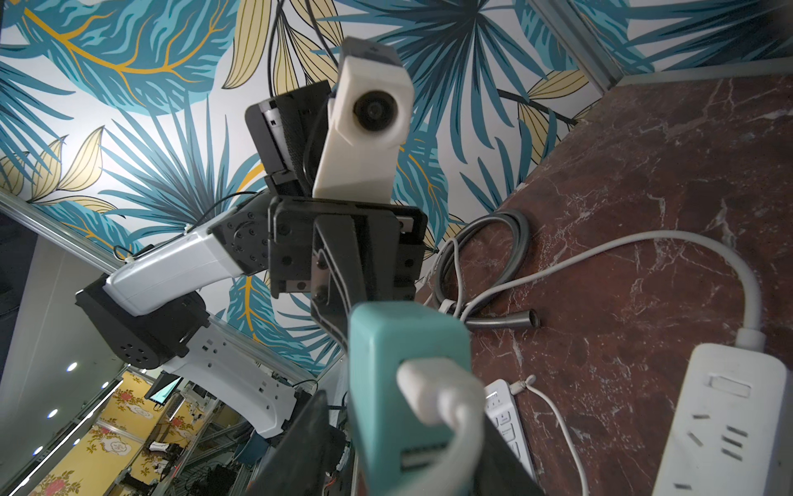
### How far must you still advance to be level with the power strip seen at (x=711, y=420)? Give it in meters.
The fingertips would draw level with the power strip seen at (x=711, y=420) after a forward move of 0.05 m.

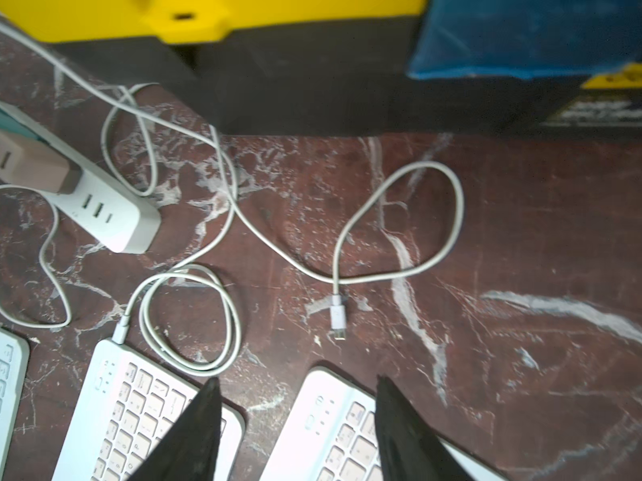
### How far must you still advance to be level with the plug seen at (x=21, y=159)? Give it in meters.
The fingertips would draw level with the plug seen at (x=21, y=159) after a forward move of 0.13 m.

